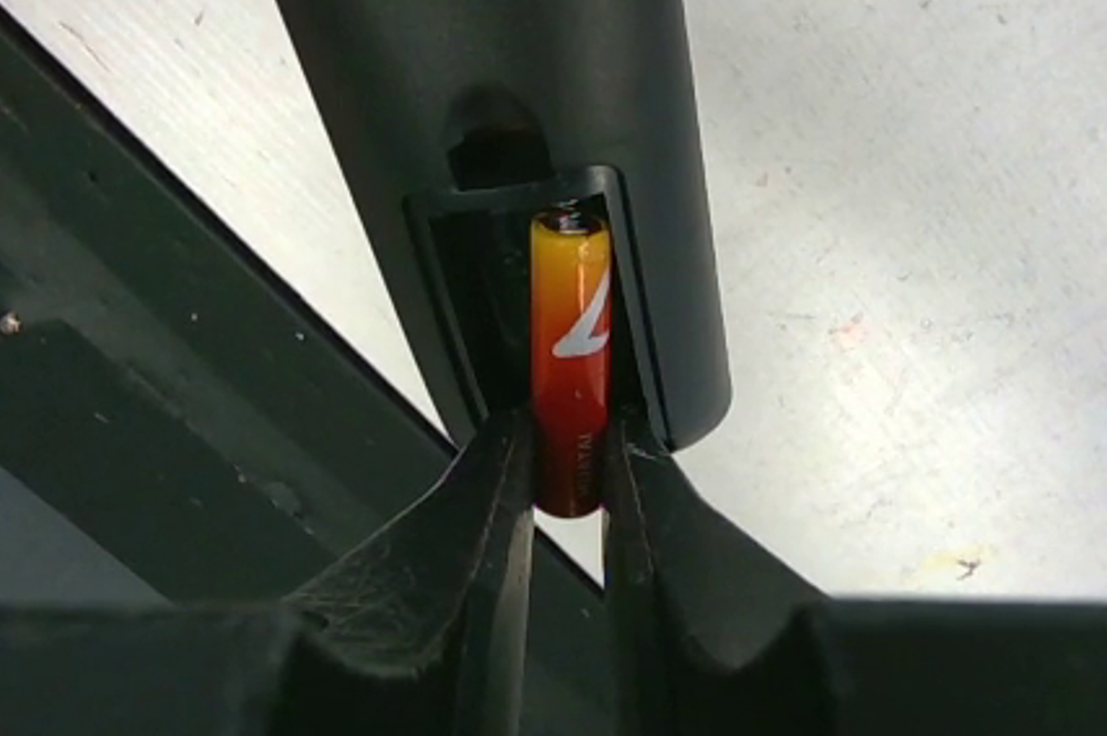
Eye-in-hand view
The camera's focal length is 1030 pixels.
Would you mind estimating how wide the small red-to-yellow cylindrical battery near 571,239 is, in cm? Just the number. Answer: 1.0
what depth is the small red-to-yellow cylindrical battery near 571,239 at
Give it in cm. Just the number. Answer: 12.6
